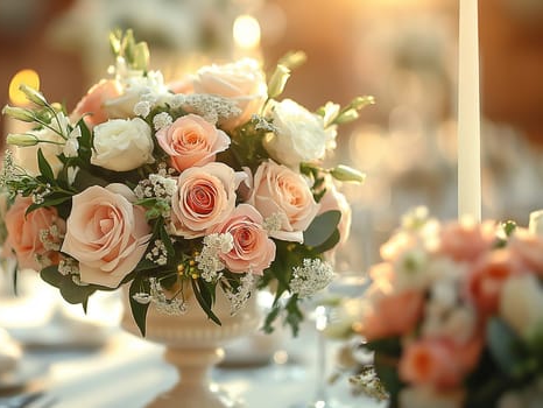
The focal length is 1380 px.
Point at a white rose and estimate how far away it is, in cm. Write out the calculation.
Position in the image: (297, 134)
Endpoints: (268, 114), (325, 150)
Size in the image = sqrt((325 - 268)**2 + (150 - 114)**2) = 67 px
True size ~ 5.5 cm
Depth = focal length * true size / size in the image = 1380 * 5.5 / 67 = 113.3 cm
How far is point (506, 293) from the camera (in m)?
0.875
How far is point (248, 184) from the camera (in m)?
1.097
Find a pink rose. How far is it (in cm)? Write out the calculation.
Position in the image: (106, 233)
Endpoints: (104, 285), (110, 184)
Size in the image = sqrt((110 - 104)**2 + (285 - 184)**2) = 101 px
True size ~ 7.7 cm
Depth = focal length * true size / size in the image = 1380 * 7.7 / 101 = 105.2 cm
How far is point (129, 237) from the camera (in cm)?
106.4
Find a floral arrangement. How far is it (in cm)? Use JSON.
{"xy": [174, 189], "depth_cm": 105.7}
